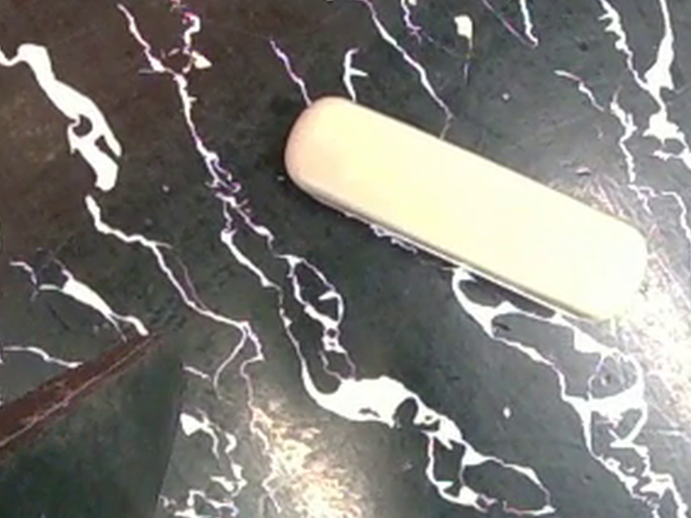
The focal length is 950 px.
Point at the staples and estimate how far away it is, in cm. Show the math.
Position in the image: (463, 207)
Edge pixels: (289, 132), (641, 288)
Apparent span = √((641 - 289)² + (288 - 132)²) = 385 px
True span ≈ 10.5 cm
Distance = focal length · true span / apparent span = 950 · 10.5 / 385 = 25.9 cm
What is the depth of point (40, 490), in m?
0.10
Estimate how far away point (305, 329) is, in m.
0.30
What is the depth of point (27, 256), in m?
0.29
